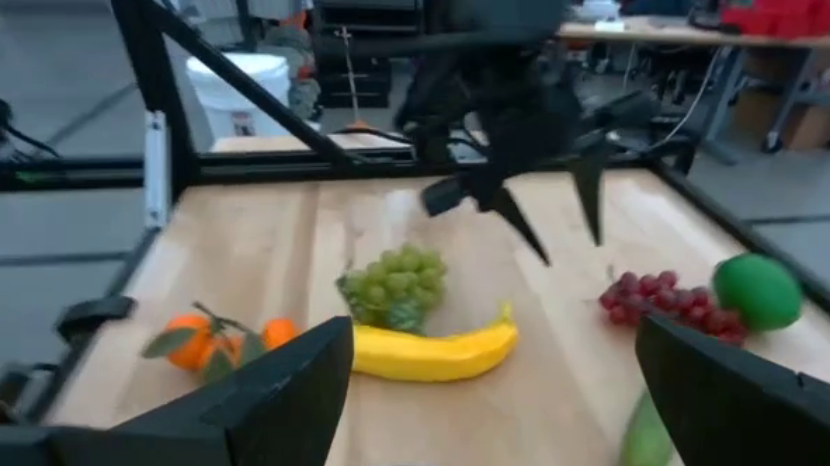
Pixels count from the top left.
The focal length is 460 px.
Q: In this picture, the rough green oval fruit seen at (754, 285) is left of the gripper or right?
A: Right
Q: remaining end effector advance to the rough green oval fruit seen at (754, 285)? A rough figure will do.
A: Approximately 29 cm
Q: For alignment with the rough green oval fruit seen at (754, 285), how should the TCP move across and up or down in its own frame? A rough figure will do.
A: Right 28 cm and down 12 cm
